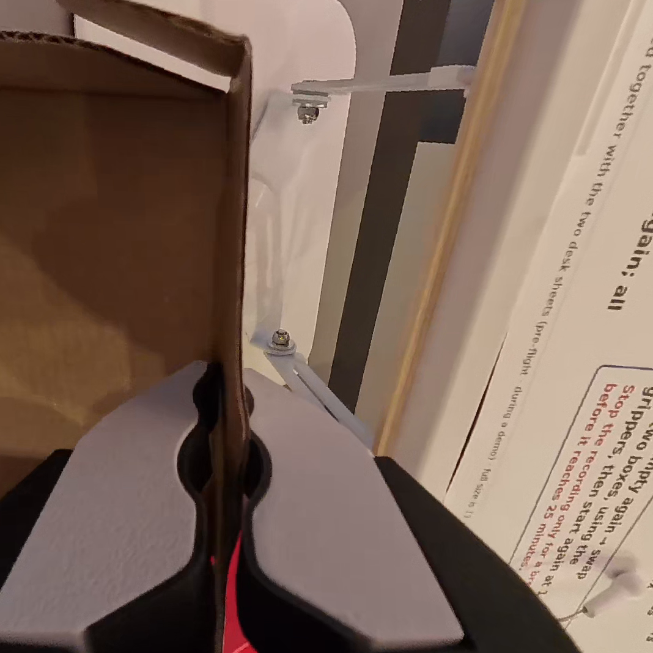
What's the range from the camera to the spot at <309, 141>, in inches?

12.2

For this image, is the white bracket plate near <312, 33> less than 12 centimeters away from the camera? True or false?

false

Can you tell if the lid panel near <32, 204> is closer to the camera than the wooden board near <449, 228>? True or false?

true

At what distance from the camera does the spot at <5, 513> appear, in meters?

0.067

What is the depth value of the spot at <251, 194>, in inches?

10.9

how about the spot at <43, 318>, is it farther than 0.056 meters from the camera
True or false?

true

